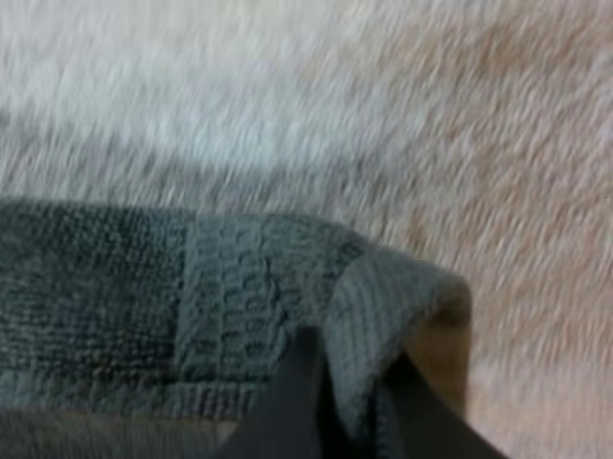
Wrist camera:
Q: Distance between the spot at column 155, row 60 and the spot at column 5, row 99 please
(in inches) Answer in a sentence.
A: In the real scene, the spot at column 155, row 60 and the spot at column 5, row 99 are separated by 2.1 in, point to point.
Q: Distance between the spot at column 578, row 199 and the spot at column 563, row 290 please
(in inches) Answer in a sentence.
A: In the real scene, the spot at column 578, row 199 and the spot at column 563, row 290 are separated by 1.0 in, point to point.
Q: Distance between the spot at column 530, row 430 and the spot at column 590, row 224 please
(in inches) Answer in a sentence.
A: In the real scene, the spot at column 530, row 430 and the spot at column 590, row 224 are separated by 2.4 in, point to point.
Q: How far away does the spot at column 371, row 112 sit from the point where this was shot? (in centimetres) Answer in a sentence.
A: The spot at column 371, row 112 is at a depth of 17.4 cm.
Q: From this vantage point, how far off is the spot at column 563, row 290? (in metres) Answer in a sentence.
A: From the lens, the spot at column 563, row 290 is about 0.167 m away.
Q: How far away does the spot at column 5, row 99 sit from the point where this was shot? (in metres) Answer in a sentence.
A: The distance between the lens and the spot at column 5, row 99 is 0.194 m.
